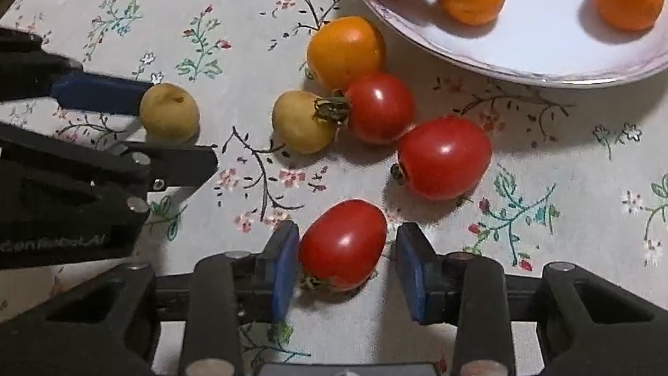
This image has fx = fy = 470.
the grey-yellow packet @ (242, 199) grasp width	Not in frame
